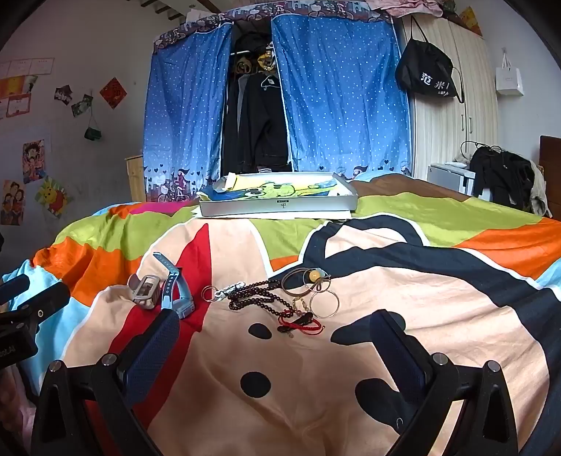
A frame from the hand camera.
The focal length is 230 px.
Q1. Which has the larger distance to the camera, the spot at pixel <225, 388> or the spot at pixel <340, 355>? Return JSON.
A1. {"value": "spot at pixel <340, 355>"}

Q2. In three-dimensional space, how far apart are the spot at pixel <340, 355> and the spot at pixel <343, 429>? Answer in centimetres. Return JSON.
A2. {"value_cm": 8.8}

Q3. What depth would a depth sensor at the camera report for the spot at pixel <264, 123>? Answer in centimetres. Return JSON.
A3. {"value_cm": 113.8}

Q4. Where along the depth axis is the spot at pixel <148, 252>, counting from the camera? Answer in centimetres. Return JSON.
A4. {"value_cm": 41.2}

Q5. How far is the spot at pixel <273, 110> from where the picture was taken? Answer in centimetres. Return JSON.
A5. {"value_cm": 114.3}

Q6. As seen in the photo, which lies farther from the camera: the spot at pixel <343, 429> or the spot at pixel <246, 249>? Return JSON.
A6. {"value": "spot at pixel <246, 249>"}

